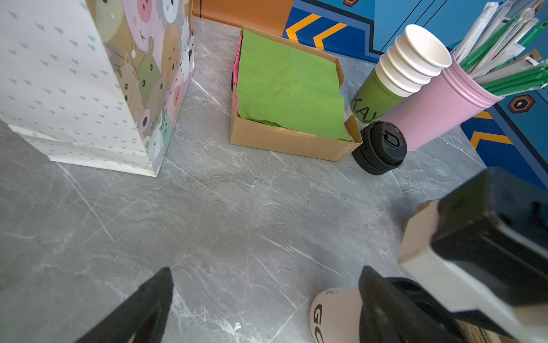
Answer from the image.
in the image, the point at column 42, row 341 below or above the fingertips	below
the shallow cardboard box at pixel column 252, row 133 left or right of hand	left
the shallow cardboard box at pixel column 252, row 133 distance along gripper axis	0.206 metres
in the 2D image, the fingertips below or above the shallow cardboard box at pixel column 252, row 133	below
